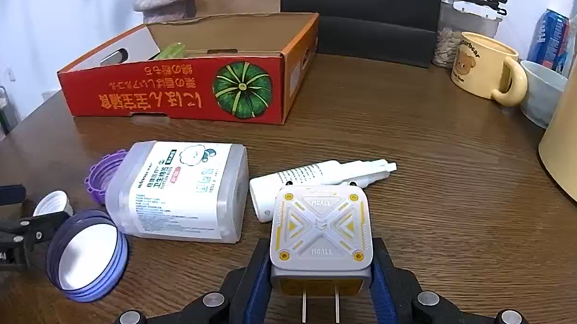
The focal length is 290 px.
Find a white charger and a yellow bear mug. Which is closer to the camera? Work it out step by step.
White charger: at (321, 239), depth ≈ 10.5 cm
Yellow bear mug: at (487, 70), depth ≈ 32.7 cm
Comparison: 10.5 < 32.7
Closer to the camera: white charger
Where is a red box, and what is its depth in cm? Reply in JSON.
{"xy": [245, 66], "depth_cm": 22.6}
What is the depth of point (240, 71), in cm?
23.0
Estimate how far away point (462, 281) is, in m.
0.149
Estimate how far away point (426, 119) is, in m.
0.290
